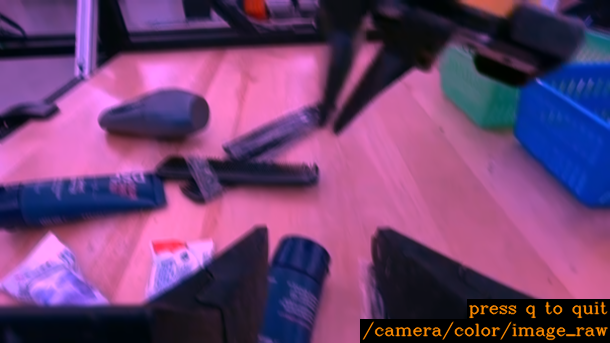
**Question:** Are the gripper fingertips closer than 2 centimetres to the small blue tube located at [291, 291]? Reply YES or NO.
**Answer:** NO

